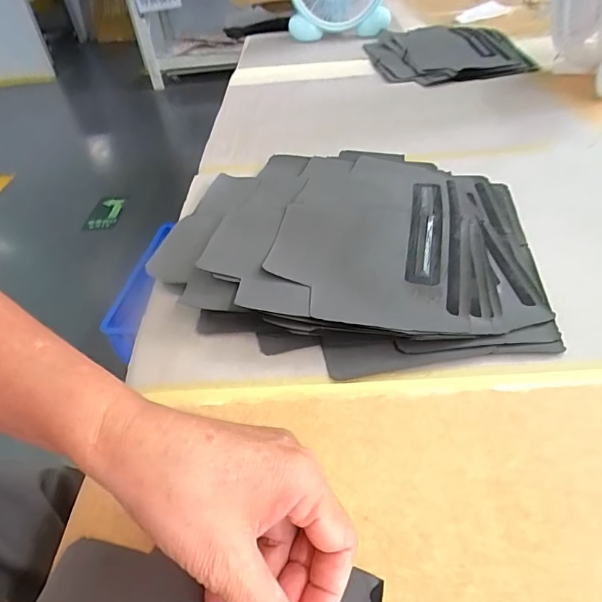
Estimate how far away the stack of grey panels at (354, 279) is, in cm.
43.5
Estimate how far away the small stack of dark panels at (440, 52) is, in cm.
82.9
